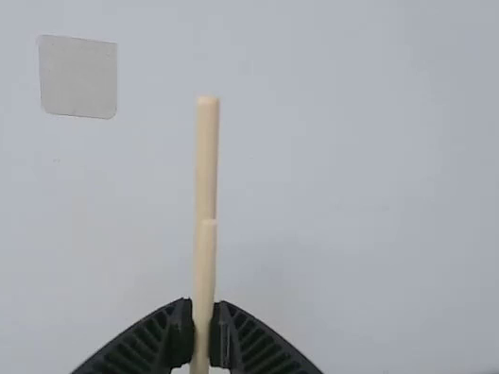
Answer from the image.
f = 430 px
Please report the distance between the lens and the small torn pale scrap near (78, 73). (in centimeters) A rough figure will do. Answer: 32 centimeters, roughly.
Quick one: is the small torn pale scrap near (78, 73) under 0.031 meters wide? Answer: No.
